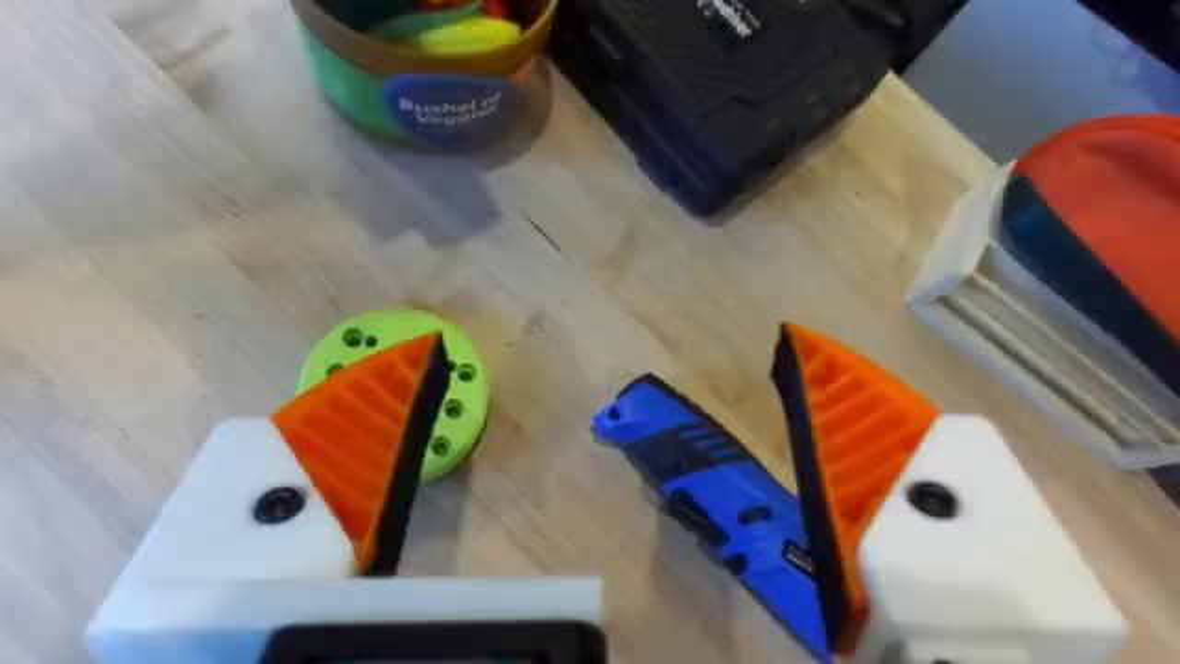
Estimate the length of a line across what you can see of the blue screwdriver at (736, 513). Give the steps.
Real size ≈ 4.9 cm
Opposite edges: (705, 547), (772, 477)
Size in pixels = √((772 − 705)² + (547 − 477)²) = 97 px
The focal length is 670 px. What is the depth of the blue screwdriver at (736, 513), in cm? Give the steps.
Depth = focal length × real size ÷ size in pixels = 670 × 4.9 ÷ 97 = 33.8 cm
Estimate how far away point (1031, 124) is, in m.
1.222
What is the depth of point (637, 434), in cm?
33.7
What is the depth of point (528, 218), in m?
0.398
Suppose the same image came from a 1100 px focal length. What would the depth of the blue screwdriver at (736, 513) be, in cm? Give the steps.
Depth = focal length × real size ÷ size in pixels = 1100 × 4.9 ÷ 97 = 55.6 cm
